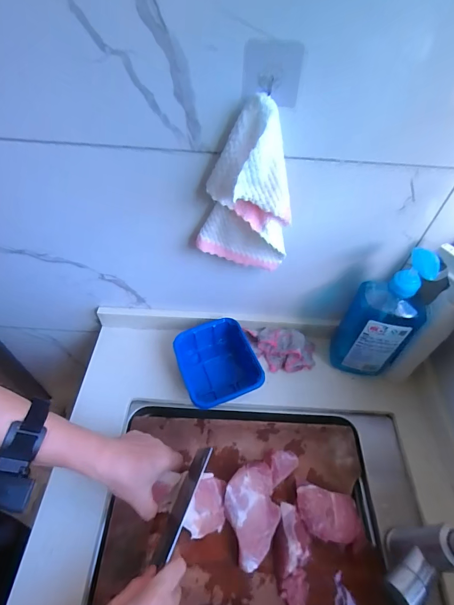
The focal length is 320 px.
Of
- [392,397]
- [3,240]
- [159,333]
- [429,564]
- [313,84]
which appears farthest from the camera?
[159,333]

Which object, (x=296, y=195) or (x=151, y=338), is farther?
(x=151, y=338)

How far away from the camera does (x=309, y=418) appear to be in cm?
55.8

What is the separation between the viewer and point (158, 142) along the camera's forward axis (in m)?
0.375

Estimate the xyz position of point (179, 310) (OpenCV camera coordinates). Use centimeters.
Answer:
(-9.2, 1.6, 62.3)

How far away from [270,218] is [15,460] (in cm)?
39.5

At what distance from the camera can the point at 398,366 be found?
557mm

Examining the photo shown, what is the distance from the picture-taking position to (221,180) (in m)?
0.368

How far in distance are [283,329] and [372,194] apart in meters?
0.286

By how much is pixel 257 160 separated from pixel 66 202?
0.935ft

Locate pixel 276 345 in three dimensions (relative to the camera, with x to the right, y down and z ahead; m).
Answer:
(0.092, 0.080, 0.599)

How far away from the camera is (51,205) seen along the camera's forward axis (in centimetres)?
46.1

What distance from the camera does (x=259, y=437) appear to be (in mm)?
536

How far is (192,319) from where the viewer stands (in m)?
0.616

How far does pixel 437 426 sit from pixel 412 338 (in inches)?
5.92

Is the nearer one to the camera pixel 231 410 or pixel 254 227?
pixel 254 227

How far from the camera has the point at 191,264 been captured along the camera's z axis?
1.739 ft

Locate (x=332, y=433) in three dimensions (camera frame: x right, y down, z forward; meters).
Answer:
(0.178, 0.223, 0.549)

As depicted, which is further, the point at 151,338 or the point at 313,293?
the point at 151,338

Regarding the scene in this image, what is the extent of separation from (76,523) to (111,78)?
0.541 meters

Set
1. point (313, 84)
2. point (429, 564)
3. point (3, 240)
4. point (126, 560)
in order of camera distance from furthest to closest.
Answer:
point (3, 240)
point (126, 560)
point (429, 564)
point (313, 84)

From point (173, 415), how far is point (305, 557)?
10.77 inches

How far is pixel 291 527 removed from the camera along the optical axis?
436 millimetres
